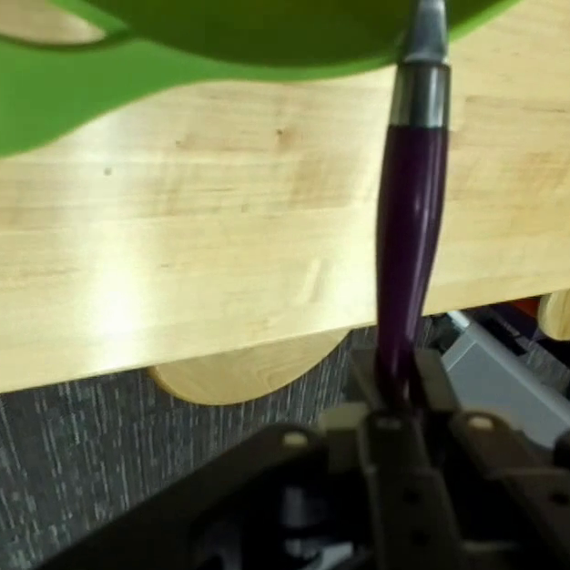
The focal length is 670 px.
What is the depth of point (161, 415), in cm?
182.6
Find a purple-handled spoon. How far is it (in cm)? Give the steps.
Position in the image: (412, 151)
Endpoints: (379, 197), (442, 205)
Size in the image = √((442 - 379)² + (205 - 197)²) = 64 px
True size ≈ 1.4 cm
Depth = focal length · true size / size in the image = 670 · 1.4 / 64 = 14.7 cm
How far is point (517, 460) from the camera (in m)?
0.116
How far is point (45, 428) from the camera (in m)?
1.625
